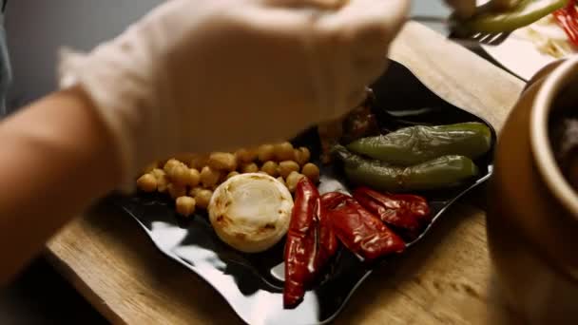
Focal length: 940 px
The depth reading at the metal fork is 86.7 centimetres.
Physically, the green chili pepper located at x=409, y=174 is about 10.6 centimetres in length.
